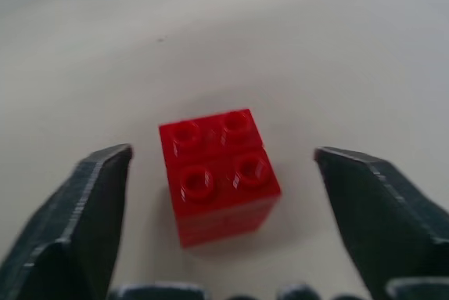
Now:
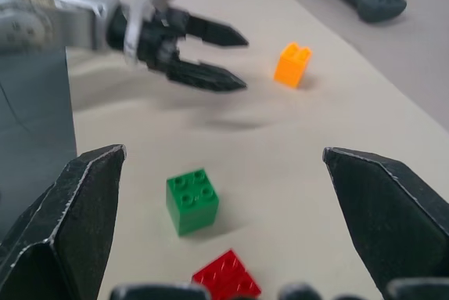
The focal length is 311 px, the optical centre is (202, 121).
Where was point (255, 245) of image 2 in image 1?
[47, 24]
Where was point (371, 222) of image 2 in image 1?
on the gripper
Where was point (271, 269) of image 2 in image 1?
[62, 43]
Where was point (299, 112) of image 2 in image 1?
out of view
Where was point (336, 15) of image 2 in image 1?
out of view
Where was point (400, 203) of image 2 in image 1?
on the gripper
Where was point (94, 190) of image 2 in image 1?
on the gripper
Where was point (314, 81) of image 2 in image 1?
out of view
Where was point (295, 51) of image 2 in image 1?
out of view
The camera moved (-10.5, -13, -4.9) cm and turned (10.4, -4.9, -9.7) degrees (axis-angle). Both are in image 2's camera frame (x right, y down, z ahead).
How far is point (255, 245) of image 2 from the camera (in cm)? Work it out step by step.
Same point in image 1: (47, 24)
Lens distortion: small
Corrected for the turn = (47, 24) rotated by (-10.4, 4.9, 9.7) degrees = (97, 65)
Disparity in y = 65 - 245 = -180 px
Pixels from centre = 65 - 121 = -56 px
Depth = (focal length * move down - pixels from centre * move ahead) / disparity = (311 * (-13) - (-56) * (-4.9)) / (-180) = (-4043 - 274.4) / (-180) = -4317.4 / (-180) = 24.0 cm
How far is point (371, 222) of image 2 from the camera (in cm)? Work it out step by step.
Same point in image 1: it moves with the camera, so can't triangulate
Estimated depth ≈ 7.7 cm
